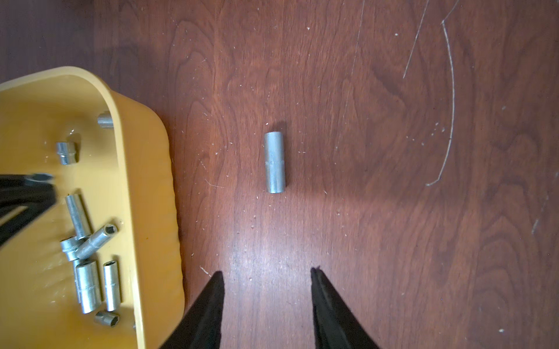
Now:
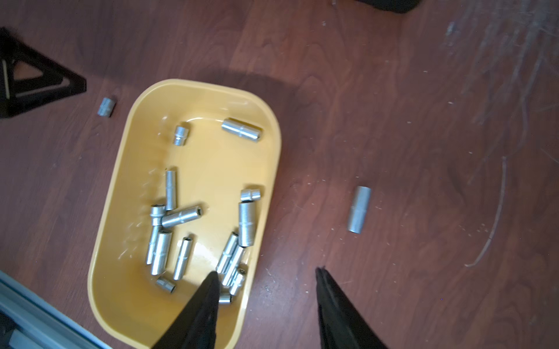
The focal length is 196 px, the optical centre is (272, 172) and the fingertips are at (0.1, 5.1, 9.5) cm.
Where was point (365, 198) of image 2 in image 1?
[276, 146]
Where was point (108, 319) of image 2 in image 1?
out of view
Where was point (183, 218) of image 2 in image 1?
[94, 244]
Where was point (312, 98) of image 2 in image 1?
[190, 48]
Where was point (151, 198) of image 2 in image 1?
[61, 232]
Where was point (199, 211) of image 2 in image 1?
[111, 229]
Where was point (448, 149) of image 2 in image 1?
[366, 42]
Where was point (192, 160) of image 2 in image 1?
[92, 174]
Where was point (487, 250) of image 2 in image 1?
[450, 155]
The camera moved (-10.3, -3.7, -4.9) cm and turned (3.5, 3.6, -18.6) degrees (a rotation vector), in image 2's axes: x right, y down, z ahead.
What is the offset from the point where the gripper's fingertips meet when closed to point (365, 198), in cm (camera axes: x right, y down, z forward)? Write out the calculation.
Same point in image 1: (276, 146)
Lens distortion: small
Corrected for the turn = (276, 146) rotated by (-3.5, -3.6, 18.6) degrees = (270, 159)
Shift in x = 270 - 365 = -95 px
Pixels from centre = 270 - 272 = -2 px
Depth = (focal length · move right - pixels from centre · move ahead) / shift = (196 · (-10.3) - (-2) · (-4.9)) / (-95) = (-2018.8 - 9.8) / (-95) = -2028.6 / (-95) = 21.4 cm
Right of the camera ≈ 10.2 cm
Down from the camera ≈ 2.6 cm
Offset = (right, down, depth) - fingertips = (10.2, 2.6, 21.4) - (0.1, 5.1, 9.5) = (10.1, -2.5, 11.9) cm
Would closing now pinch that exact spot? no
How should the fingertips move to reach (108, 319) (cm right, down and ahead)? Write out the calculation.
Same point in image 1: out of view, so can't triangulate
Estimated depth ≈ 18.8 cm
Right of the camera ≈ -15.7 cm
Down from the camera ≈ 13.2 cm
Offset = (right, down, depth) - fingertips = (-15.7, 13.2, 18.8) - (0.1, 5.1, 9.5) = (-15.8, 8.1, 9.3) cm
Would closing now pinch that exact spot? no
